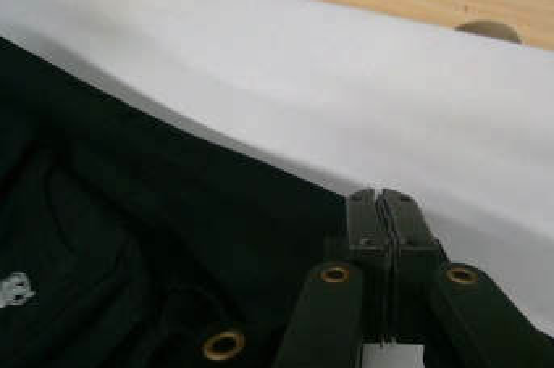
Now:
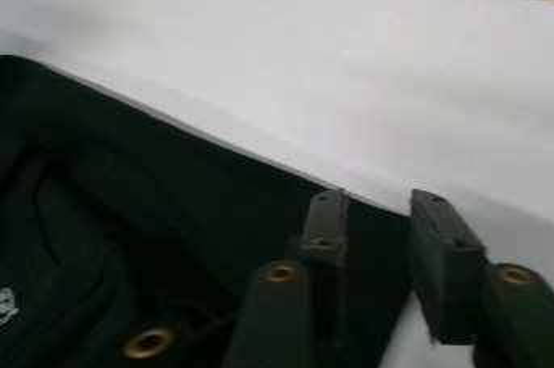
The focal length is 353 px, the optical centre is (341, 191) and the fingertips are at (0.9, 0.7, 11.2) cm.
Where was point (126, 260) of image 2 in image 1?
[143, 248]
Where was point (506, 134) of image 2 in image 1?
[481, 154]
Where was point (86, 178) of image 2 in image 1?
[91, 170]
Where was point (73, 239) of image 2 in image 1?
[87, 228]
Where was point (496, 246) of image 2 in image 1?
[470, 249]
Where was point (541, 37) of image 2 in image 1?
[514, 76]
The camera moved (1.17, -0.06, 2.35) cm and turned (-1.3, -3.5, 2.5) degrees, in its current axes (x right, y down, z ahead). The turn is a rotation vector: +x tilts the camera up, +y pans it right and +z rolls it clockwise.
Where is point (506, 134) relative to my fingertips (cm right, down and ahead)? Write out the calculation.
Same point in image 1: (481, 154)
Lens distortion: small
Corrected for the turn = (481, 154) rotated by (1.3, 3.5, -2.5) degrees = (505, 138)
Disparity in y = 138 - 134 = 4 px, too small to triangulate
Depth by eye ≈ 14.9 cm
Right of the camera = (x - centre x) * depth / focal length = (506 - 341) * 14.9 / 353 = 7.0 cm
Down from the camera = (y - centre y) * depth / focal length = (134 - 191) * 14.9 / 353 = -2.4 cm
From the fingertips = (right, down, depth) - fingertips = (7.0, -2.4, 14.9) - (0.9, 0.7, 11.2) = (6.1, -3.1, 3.7) cm
Between the fingers? no
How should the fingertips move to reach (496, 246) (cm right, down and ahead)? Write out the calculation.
Same point in image 1: (470, 249)
Lens distortion: small
Corrected for the turn = (470, 249) rotated by (1.3, 3.5, -2.5) degrees = (497, 236)
Disparity in y = 236 - 246 = -10 px
Pixels from centre = 236 - 191 = 45 px
Depth = (focal length * move down - pixels from centre * move ahead) / disparity = (353 * (-0.06) - 45 * 2.35) / (-10) = (-21.18 - 105.75) / (-10) = -126.93 / (-10) = 12.7 cm
Right of the camera = (x - centre x) * depth / focal length = (496 - 341) * 12.7 / 353 = 5.6 cm
Down from the camera = (y - centre y) * depth / focal length = (246 - 191) * 12.7 / 353 = 2.0 cm
From the fingertips = (right, down, depth) - fingertips = (5.6, 2.0, 12.7) - (0.9, 0.7, 11.2) = (4.7, 1.3, 1.5) cm
Between the fingers? maybe
